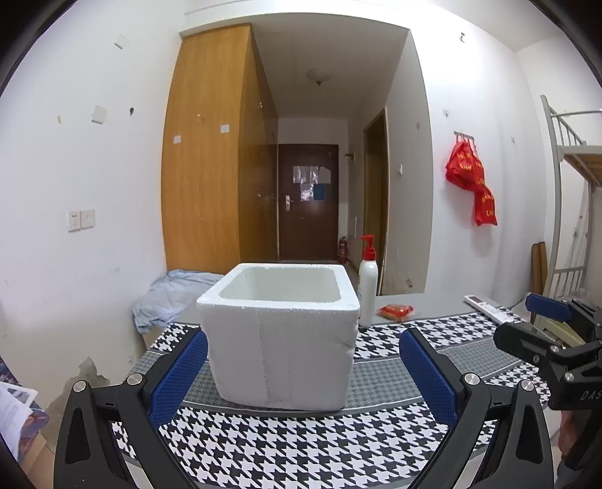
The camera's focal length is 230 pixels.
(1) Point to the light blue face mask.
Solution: Not in frame
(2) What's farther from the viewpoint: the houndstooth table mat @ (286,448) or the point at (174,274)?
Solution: The point at (174,274)
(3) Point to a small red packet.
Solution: (396,311)
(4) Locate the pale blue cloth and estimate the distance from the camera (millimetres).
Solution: (169,297), 1179 mm
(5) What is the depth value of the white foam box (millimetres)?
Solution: 236 mm
